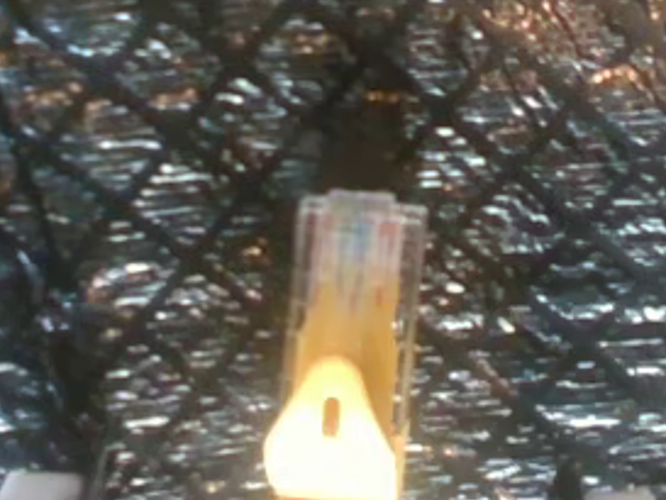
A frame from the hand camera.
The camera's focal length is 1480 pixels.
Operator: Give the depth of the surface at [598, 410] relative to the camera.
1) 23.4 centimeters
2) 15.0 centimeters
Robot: 2
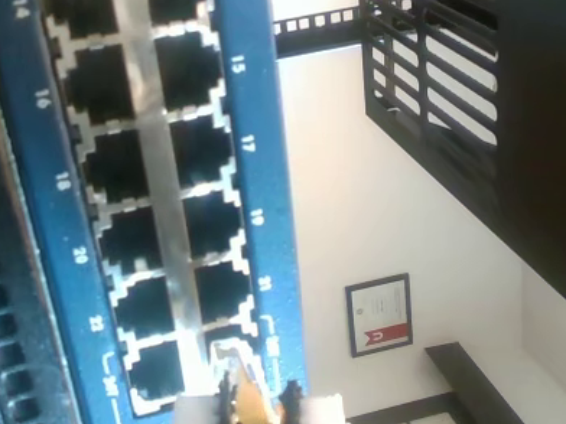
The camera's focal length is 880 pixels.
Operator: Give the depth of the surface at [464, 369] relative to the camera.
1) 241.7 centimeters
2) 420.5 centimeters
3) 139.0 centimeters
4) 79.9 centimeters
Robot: 2
